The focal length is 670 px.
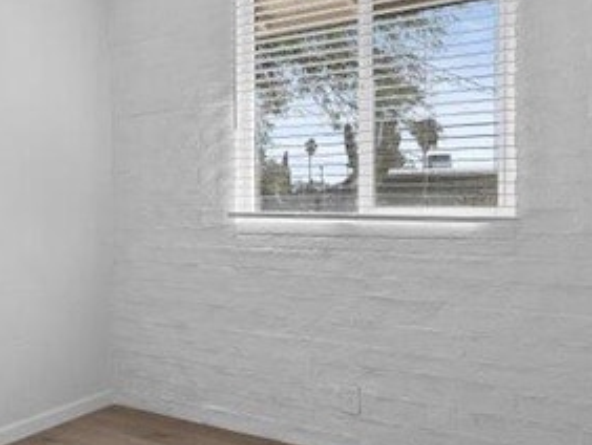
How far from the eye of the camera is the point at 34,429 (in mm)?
3089

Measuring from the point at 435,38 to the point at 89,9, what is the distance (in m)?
1.80

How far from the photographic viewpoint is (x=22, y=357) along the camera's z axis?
3.04 m

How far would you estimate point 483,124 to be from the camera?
2830 millimetres

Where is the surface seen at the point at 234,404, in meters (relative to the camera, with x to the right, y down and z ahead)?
(-0.32, 0.90, 3.33)

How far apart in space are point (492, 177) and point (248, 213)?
3.61ft

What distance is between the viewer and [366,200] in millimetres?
3057

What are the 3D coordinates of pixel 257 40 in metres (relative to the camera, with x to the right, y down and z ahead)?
(-0.21, -0.89, 3.29)

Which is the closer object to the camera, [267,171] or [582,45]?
[582,45]

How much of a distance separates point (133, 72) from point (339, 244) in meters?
1.49

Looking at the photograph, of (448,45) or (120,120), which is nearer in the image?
(448,45)

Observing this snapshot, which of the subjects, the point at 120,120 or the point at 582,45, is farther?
the point at 120,120

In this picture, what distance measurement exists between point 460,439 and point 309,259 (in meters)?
0.95

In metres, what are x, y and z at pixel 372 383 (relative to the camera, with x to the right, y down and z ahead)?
(0.30, 0.69, 3.02)

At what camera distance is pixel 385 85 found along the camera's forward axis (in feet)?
9.89

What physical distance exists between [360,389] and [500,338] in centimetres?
63

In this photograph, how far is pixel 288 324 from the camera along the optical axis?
3188mm

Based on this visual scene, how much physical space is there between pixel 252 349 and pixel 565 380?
131 cm

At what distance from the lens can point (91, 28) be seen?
3.48 meters

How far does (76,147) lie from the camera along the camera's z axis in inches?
133

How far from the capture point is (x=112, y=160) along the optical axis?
3.64 m
